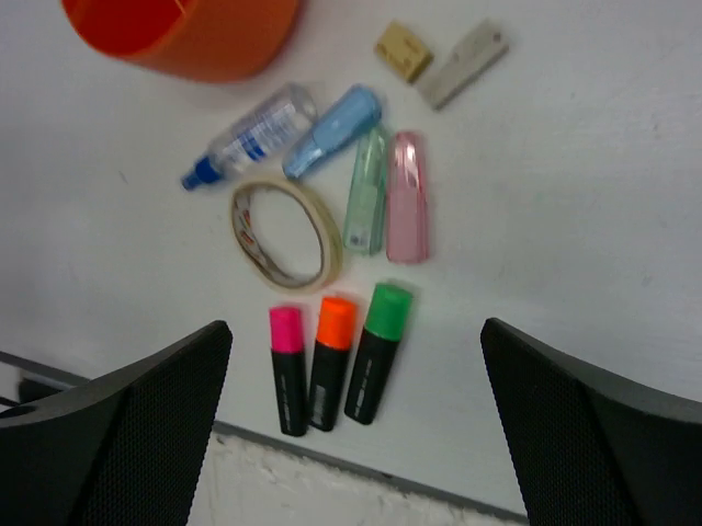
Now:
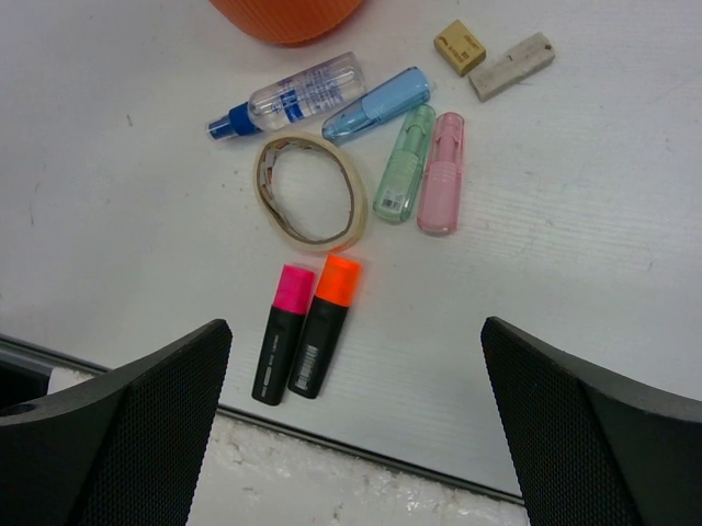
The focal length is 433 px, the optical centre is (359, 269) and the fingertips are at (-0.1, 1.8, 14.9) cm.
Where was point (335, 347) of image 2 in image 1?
[342, 387]
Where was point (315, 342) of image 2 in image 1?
[322, 383]
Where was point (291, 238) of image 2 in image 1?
[275, 284]
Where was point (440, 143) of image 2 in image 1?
[397, 168]
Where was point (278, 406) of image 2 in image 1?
[301, 437]
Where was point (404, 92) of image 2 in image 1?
[352, 117]
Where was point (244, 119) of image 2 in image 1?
[208, 171]
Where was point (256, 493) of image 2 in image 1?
[292, 509]
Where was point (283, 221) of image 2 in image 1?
[264, 268]
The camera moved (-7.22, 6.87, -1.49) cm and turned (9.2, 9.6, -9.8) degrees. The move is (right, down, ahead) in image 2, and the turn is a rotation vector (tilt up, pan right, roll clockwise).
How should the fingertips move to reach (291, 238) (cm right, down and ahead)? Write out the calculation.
Same point in image 1: (275, 284)
Lens distortion: small
Corrected for the turn = (275, 284) rotated by (-9.2, -9.6, 9.8) degrees = (187, 335)
Disparity in x = 187 - 291 = -104 px
Pixels from centre = 187 - 359 = -172 px
Depth = (focal length * move right - pixels from centre * move ahead) / disparity = (433 * (-7.22) - (-172) * (-1.49)) / (-104) = (-3126.26 - 256.28) / (-104) = -3382.54 / (-104) = 32.5 cm
Right of the camera = (x - centre x) * depth / focal length = (291 - 359) * 32.5 / 433 = -5.1 cm
Down from the camera = (y - centre y) * depth / focal length = (238 - 269) * 32.5 / 433 = -2.3 cm
From the fingertips = (right, down, depth) - fingertips = (-5.1, -2.3, 32.5) - (-0.1, 1.8, 14.9) = (-5.0, -4.1, 17.6) cm
Would closing now pinch that exact spot? no
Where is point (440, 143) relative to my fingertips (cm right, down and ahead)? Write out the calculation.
Same point in image 1: (397, 168)
Lens distortion: small
Corrected for the turn = (397, 168) rotated by (-9.2, -9.6, 9.8) degrees = (335, 241)
Disparity in x = 335 - 440 = -105 px
Pixels from centre = 335 - 359 = -24 px
Depth = (focal length * move right - pixels from centre * move ahead) / disparity = (433 * (-7.22) - (-24) * (-1.49)) / (-105) = (-3126.26 - 35.76) / (-105) = -3162.02 / (-105) = 30.1 cm
Right of the camera = (x - centre x) * depth / focal length = (440 - 359) * 30.1 / 433 = 5.6 cm
Down from the camera = (y - centre y) * depth / focal length = (143 - 269) * 30.1 / 433 = -8.8 cm
From the fingertips = (right, down, depth) - fingertips = (5.6, -8.8, 30.1) - (-0.1, 1.8, 14.9) = (5.7, -10.6, 15.2) cm
Would closing now pinch that exact spot? no
